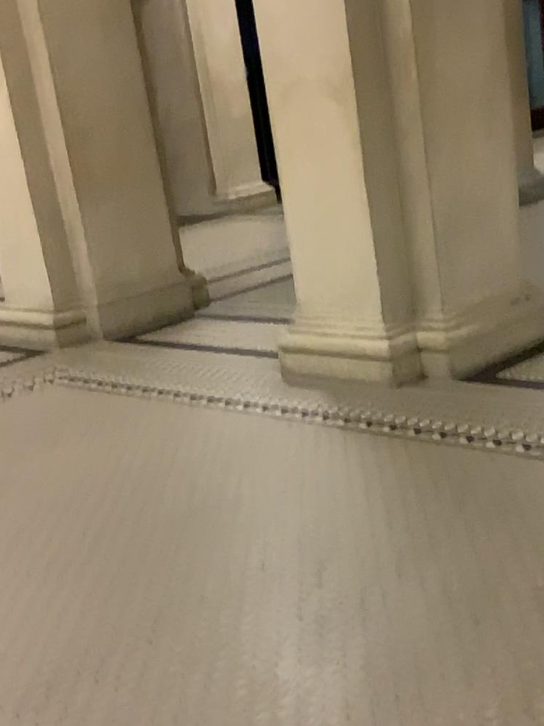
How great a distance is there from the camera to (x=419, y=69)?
4.89m

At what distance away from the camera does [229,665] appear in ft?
9.16

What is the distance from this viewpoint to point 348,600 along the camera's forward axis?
3.03m

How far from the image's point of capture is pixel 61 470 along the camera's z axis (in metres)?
4.50

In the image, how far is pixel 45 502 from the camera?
416cm

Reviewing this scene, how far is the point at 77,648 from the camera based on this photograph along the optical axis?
3.01m

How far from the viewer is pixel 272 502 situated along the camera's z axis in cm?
383

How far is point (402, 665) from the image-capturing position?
2.65m

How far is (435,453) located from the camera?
4103 millimetres
